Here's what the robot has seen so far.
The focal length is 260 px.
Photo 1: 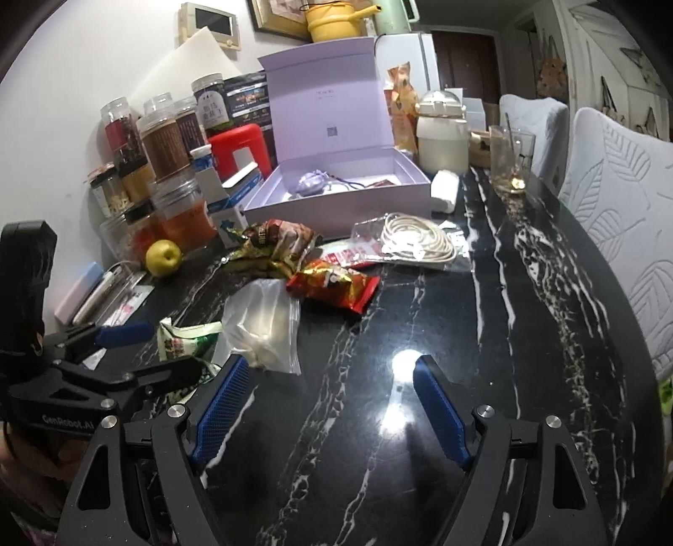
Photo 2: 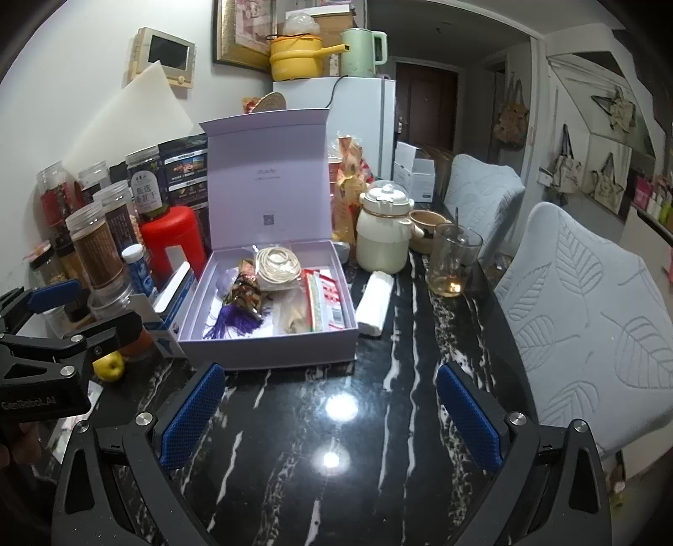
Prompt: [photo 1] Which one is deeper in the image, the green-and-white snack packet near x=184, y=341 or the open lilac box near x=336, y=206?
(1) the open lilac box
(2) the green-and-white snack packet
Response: (1) the open lilac box

